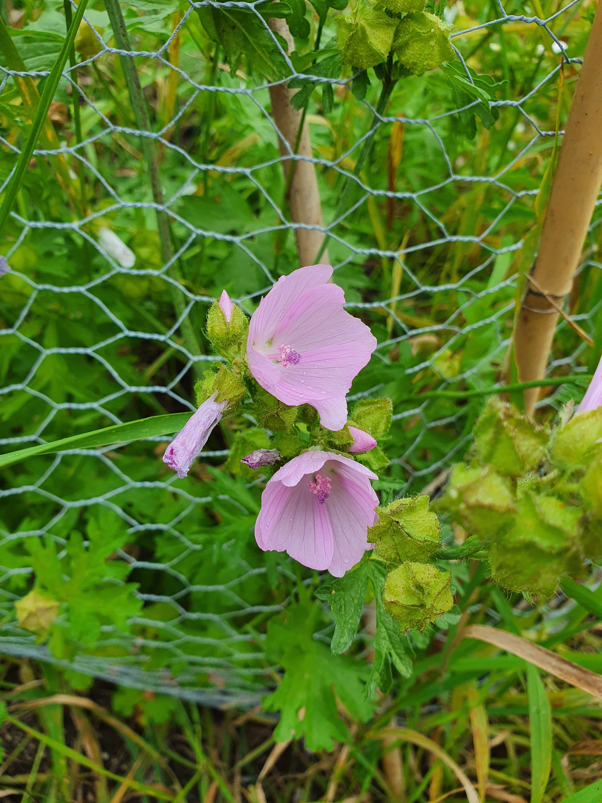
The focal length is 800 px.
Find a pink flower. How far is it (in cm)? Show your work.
Position in the image: (307, 344)
Endpoints: (293, 271), (327, 427)
Span in the image = √((327 - 293)² + (427 - 271)²) = 160 px
Real span ≈ 4.8 cm
Distance = focal length × real span / span in the image = 800 × 4.8 / 160 = 24.0 cm
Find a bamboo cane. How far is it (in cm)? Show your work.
Position in the image: (302, 168)
Endpoints: (273, 18), (311, 264)
Span in the image = √((311 - 273)² + (264 - 18)²) = 249 px
Real span ≈ 9.4 cm
Distance = focal length × real span / span in the image = 800 × 9.4 / 249 = 30.2 cm
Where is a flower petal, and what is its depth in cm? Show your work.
Position in the image: (350, 519)
Endpoints: (341, 576), (354, 476)
Span in the image = √((354 - 341)² + (576 - 476)²) = 101 px
Real span ≈ 3.1 cm
Distance = focal length × real span / span in the image = 800 × 3.1 / 101 = 24.6 cm
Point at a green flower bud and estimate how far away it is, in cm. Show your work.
Position in the image: (538, 546)
Endpoints: (511, 590), (563, 503)
Span in the image = √((563 - 511)² + (590 - 503)²) = 101 px
Real span ≈ 2.5 cm
Distance = focal length × real span / span in the image = 800 × 2.5 / 101 = 19.8 cm
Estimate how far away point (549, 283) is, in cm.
30.4
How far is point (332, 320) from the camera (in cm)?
24.4
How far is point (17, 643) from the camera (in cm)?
36.1
